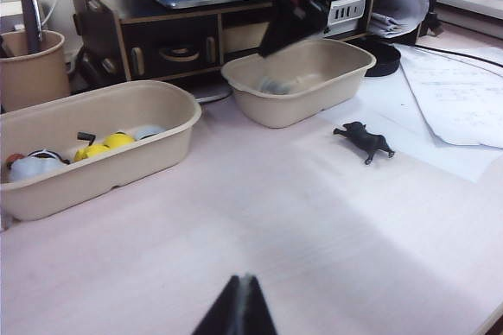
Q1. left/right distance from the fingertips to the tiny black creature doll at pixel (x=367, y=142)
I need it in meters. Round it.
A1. 0.09 m to the right, approximately.

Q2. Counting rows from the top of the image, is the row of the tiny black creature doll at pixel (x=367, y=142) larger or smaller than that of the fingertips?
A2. The row number is smaller for the tiny black creature doll at pixel (x=367, y=142).

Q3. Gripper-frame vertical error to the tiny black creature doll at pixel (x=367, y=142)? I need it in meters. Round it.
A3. You'd move 0.12 m down.

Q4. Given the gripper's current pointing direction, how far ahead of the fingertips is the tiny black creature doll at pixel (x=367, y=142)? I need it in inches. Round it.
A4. Close to 11 in.

